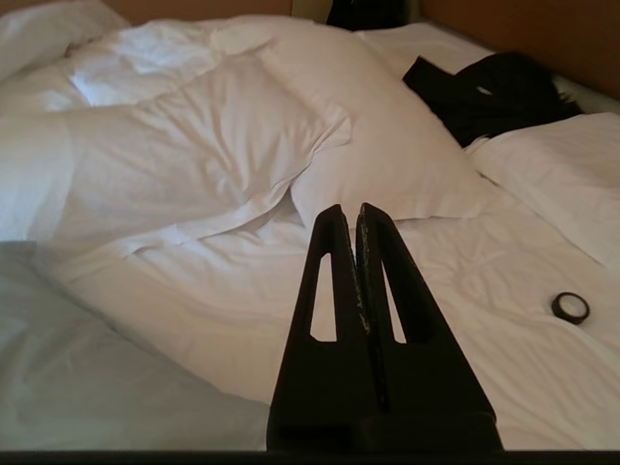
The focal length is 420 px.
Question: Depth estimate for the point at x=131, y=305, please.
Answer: The depth is 68.8cm.

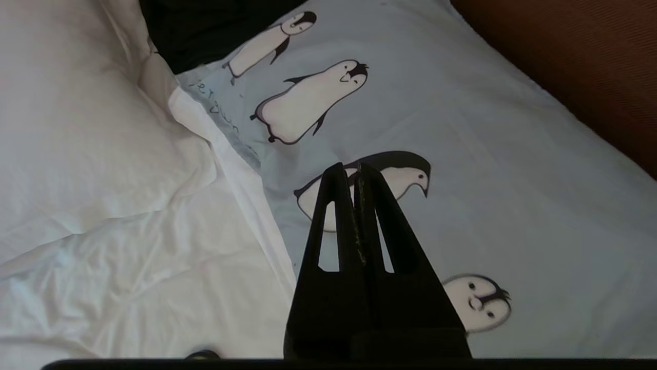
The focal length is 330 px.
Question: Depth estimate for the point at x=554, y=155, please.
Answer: The depth is 26.7cm.

